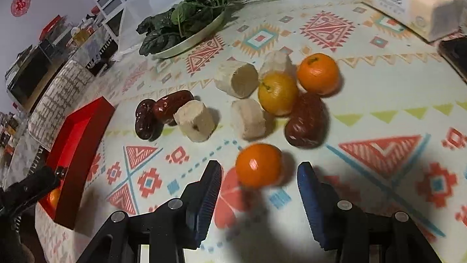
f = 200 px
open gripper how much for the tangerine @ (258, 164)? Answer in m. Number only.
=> 0.03
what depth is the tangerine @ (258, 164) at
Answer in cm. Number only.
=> 11
